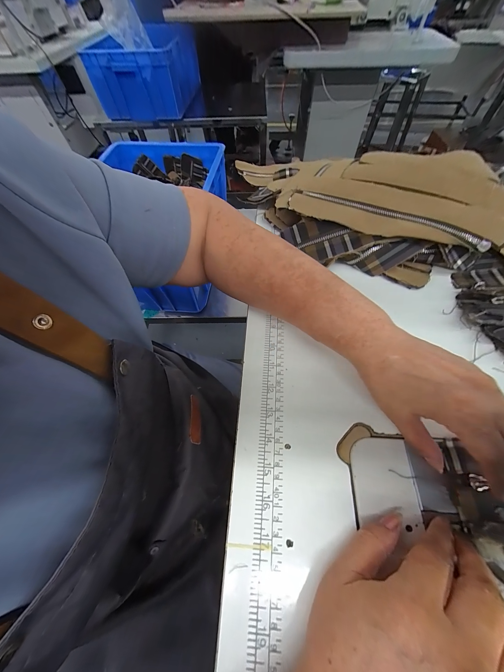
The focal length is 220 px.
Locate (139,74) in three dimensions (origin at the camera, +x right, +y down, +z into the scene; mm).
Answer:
(-416, -964, 827)

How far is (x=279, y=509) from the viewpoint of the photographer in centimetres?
19.1

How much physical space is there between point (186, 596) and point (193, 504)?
11.1 centimetres

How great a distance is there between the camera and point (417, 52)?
93.4 cm

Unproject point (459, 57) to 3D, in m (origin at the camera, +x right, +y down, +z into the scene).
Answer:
(1.436, -1.926, 1.547)

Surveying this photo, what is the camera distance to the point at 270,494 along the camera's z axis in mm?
197

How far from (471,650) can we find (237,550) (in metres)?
0.14

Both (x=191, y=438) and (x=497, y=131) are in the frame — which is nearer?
(x=191, y=438)

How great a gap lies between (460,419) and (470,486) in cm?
9.1

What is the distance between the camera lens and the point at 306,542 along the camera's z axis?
180mm

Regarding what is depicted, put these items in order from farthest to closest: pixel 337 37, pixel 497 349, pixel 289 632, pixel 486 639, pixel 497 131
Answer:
1. pixel 497 131
2. pixel 337 37
3. pixel 497 349
4. pixel 289 632
5. pixel 486 639

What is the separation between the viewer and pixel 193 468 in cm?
28.6

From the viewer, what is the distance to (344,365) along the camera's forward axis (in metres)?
0.25

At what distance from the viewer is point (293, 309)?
0.728 ft

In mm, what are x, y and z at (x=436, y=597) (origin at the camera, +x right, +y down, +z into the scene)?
(105, 149, 127)

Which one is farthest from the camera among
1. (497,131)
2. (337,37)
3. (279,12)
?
(497,131)

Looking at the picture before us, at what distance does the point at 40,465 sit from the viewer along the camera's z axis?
14.9 cm

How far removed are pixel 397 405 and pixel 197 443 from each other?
9.48 inches

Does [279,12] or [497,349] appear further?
[279,12]

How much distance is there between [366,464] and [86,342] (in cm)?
26.5

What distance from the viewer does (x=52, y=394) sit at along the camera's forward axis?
15.5 cm

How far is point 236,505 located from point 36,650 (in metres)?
0.14

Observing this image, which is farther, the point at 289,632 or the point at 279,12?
the point at 279,12
